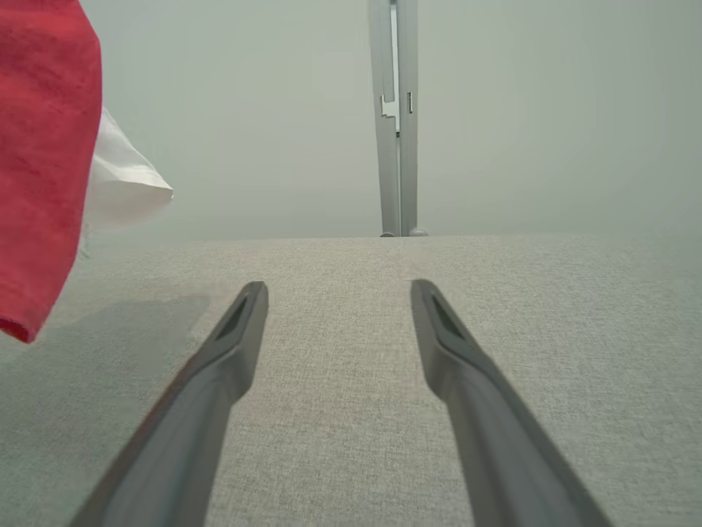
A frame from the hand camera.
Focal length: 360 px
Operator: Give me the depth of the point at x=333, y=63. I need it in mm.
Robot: 522 mm
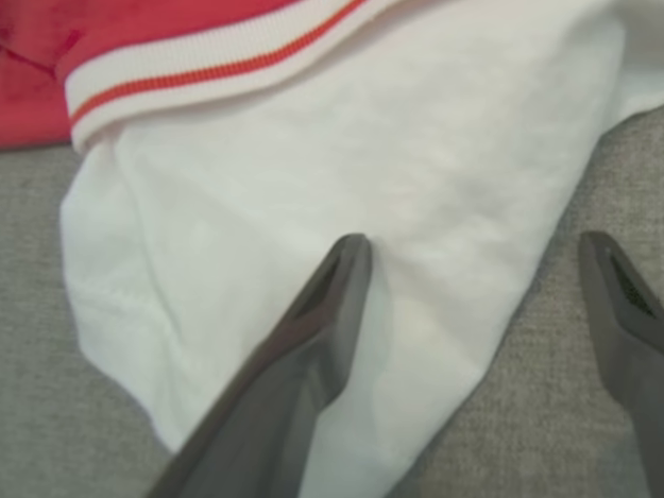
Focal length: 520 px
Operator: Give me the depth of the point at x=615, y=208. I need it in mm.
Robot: 88 mm
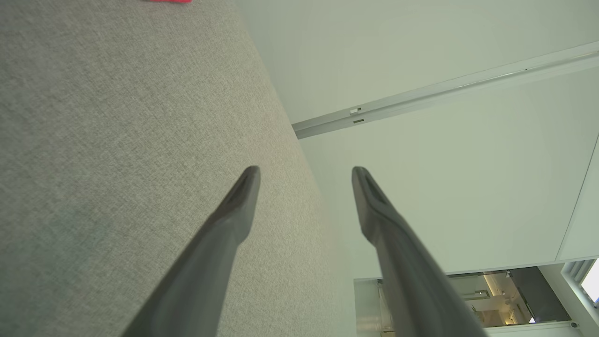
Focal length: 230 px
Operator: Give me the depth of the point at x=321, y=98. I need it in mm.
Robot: 637 mm
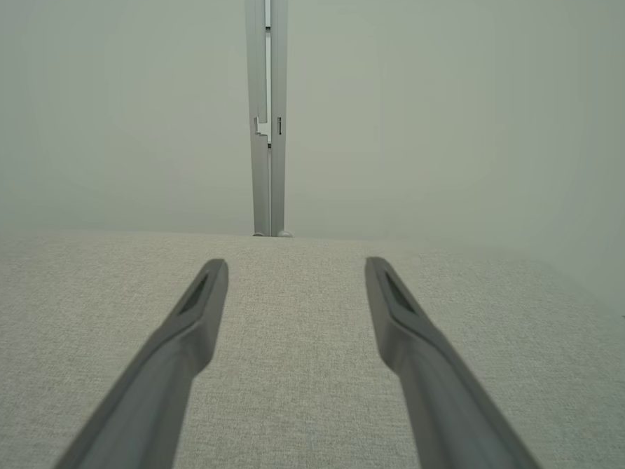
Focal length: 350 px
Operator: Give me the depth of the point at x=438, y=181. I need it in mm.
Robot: 669 mm
